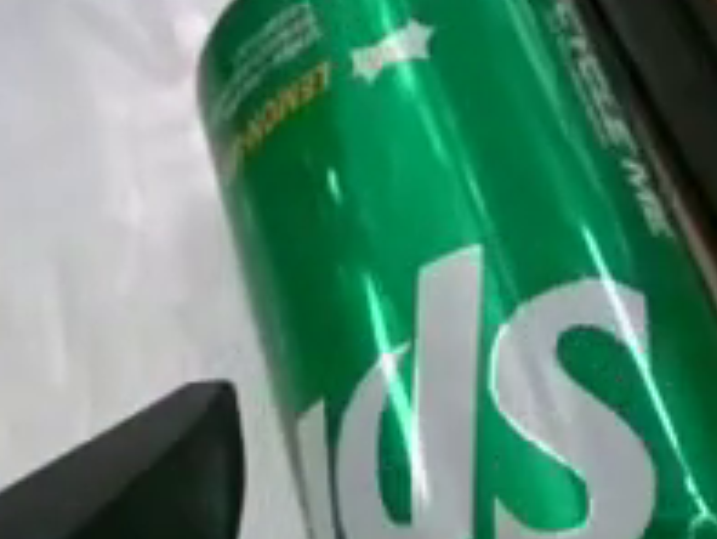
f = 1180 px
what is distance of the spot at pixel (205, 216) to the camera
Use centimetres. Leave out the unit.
23
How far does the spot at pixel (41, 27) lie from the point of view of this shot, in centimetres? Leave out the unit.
26
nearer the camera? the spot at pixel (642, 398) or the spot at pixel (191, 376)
spot at pixel (642, 398)
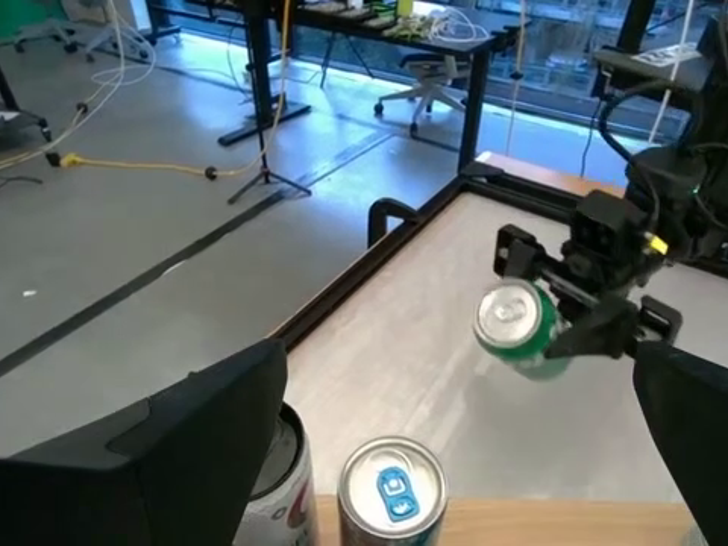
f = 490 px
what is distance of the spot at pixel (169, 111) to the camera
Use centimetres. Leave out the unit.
324
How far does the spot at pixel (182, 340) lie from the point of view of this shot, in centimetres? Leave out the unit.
168
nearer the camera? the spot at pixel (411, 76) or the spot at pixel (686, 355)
spot at pixel (686, 355)
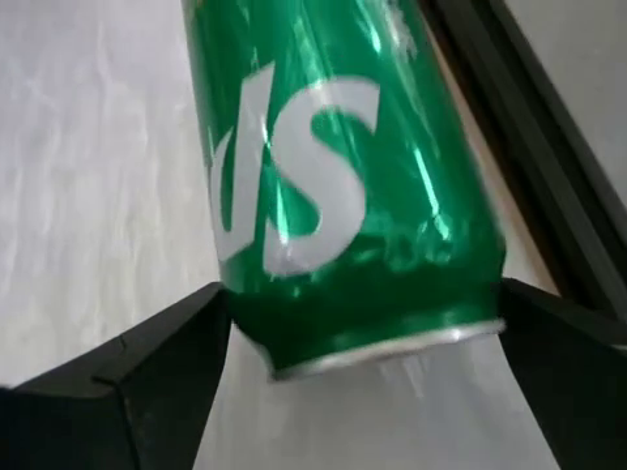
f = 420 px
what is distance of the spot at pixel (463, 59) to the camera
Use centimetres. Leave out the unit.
16
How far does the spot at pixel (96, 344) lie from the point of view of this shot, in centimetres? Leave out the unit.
13
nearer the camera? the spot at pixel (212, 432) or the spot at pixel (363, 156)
spot at pixel (363, 156)
